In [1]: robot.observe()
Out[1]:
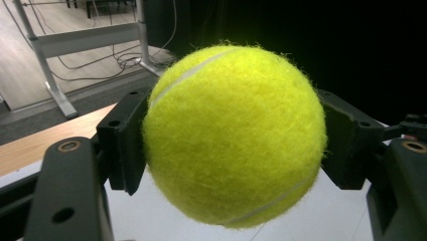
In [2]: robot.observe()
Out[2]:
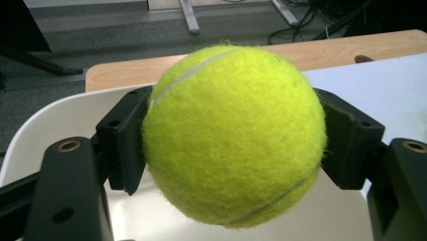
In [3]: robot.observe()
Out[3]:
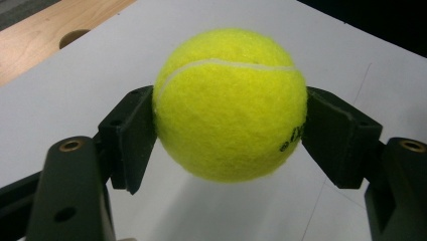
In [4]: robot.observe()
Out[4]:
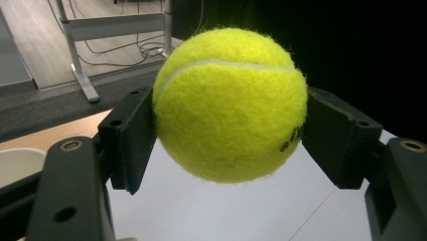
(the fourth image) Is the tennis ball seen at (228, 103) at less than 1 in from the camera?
no
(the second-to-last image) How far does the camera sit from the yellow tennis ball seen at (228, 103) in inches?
3.2 in
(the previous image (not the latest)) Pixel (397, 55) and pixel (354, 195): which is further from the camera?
pixel (397, 55)
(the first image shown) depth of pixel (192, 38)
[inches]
72.4 in
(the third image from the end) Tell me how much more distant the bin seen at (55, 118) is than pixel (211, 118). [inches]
2.7 in
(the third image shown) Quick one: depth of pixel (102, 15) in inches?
12.0 in
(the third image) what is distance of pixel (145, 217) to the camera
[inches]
6.5 in
